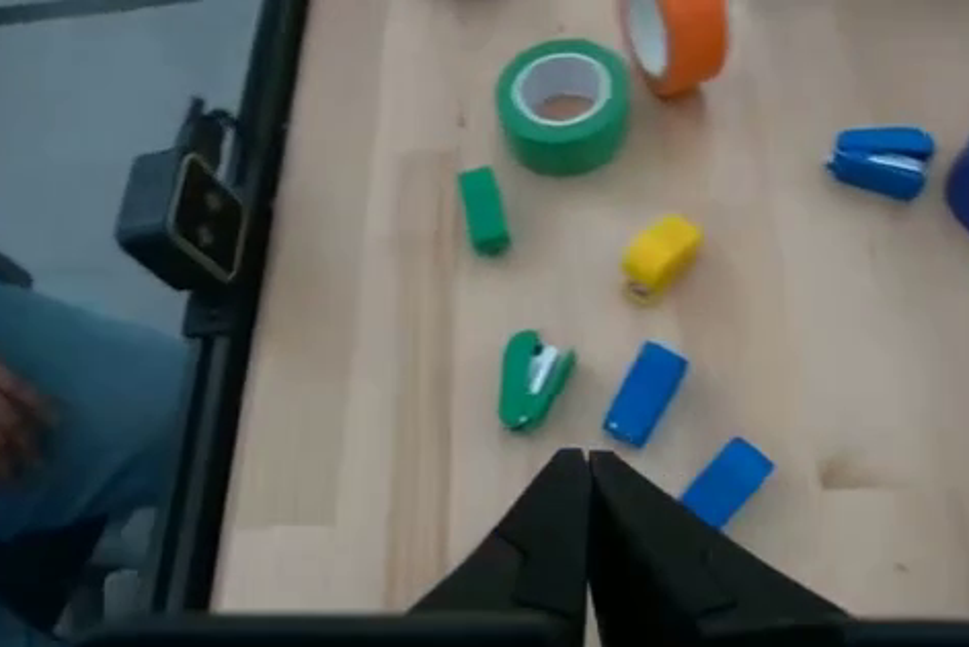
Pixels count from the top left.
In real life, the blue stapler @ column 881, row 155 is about 36 millimetres long.
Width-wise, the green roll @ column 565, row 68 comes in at 58 millimetres.
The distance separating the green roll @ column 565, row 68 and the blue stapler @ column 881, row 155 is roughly 145 millimetres.
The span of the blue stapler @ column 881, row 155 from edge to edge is 25 millimetres.
